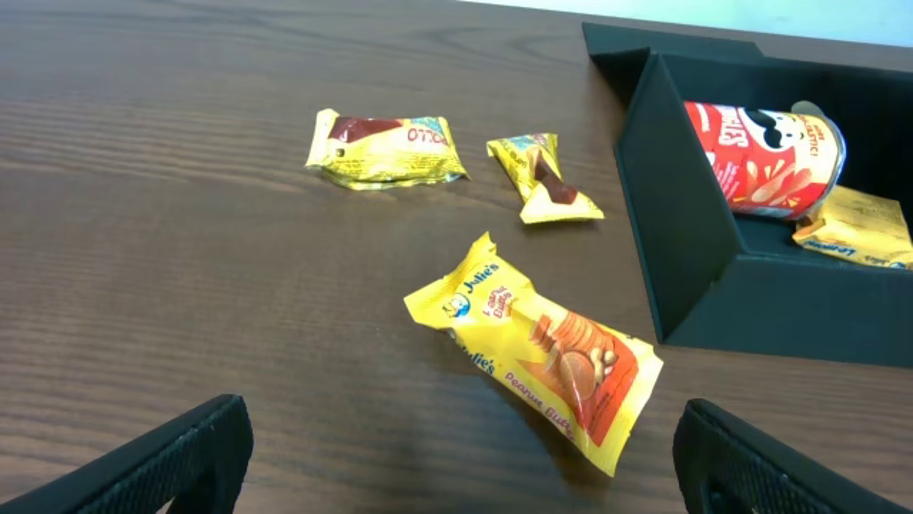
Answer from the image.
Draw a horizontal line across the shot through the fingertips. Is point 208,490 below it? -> Yes.
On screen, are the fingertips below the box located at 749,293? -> Yes.
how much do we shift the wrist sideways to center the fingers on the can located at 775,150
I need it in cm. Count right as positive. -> +18.6
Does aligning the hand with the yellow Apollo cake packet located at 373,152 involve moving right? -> No.
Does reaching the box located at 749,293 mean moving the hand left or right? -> right
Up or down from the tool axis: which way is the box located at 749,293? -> down
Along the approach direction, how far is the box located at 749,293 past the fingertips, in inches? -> 4.4
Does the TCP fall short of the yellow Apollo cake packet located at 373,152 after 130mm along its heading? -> Yes.
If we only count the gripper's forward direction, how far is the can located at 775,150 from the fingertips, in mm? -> 201
